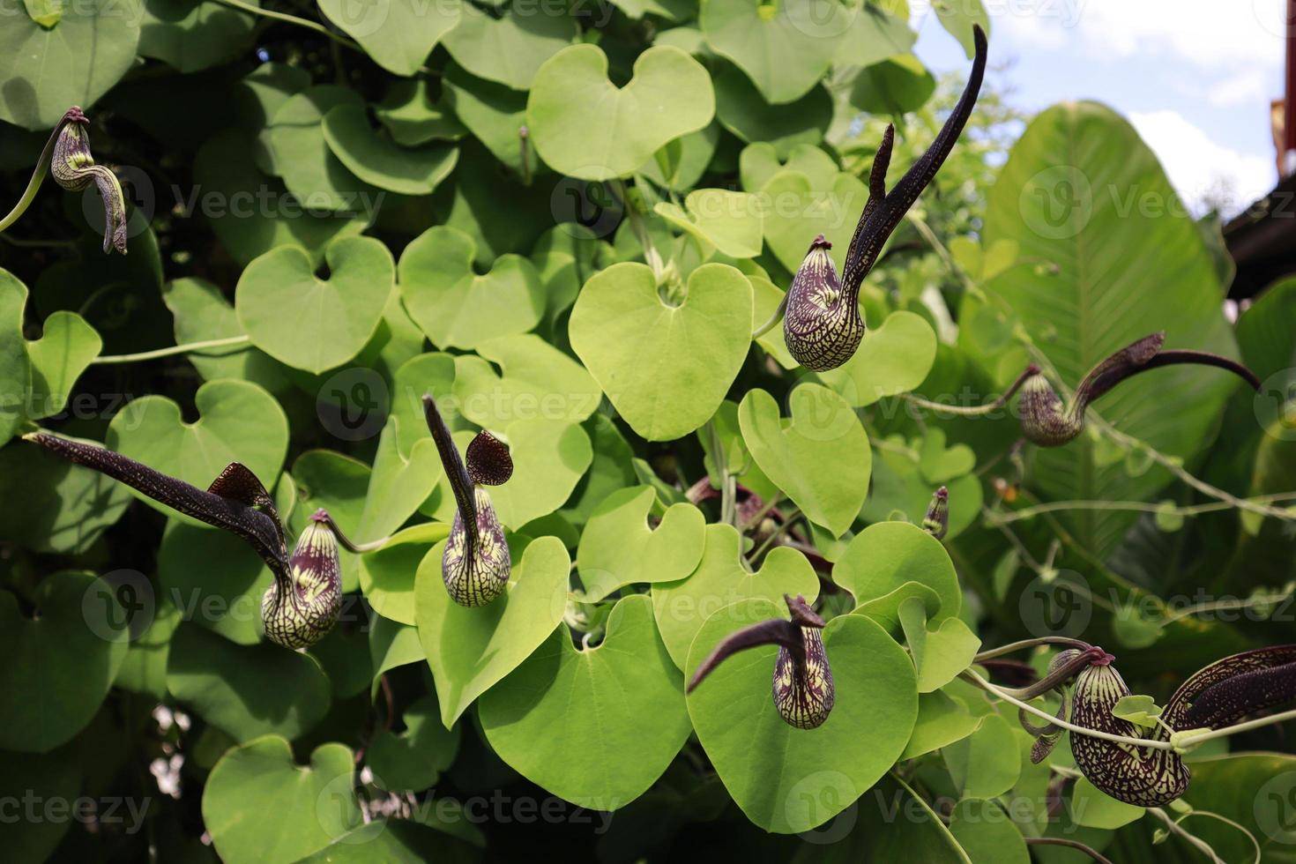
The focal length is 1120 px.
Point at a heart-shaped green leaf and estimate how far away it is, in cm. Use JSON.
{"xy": [789, 753], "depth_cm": 42.7}
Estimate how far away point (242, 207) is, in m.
0.577
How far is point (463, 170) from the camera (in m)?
0.594
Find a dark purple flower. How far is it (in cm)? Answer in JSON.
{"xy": [472, 515], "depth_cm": 40.8}
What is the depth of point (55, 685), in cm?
52.0
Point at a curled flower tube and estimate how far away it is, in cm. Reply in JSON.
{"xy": [882, 214], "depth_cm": 40.9}
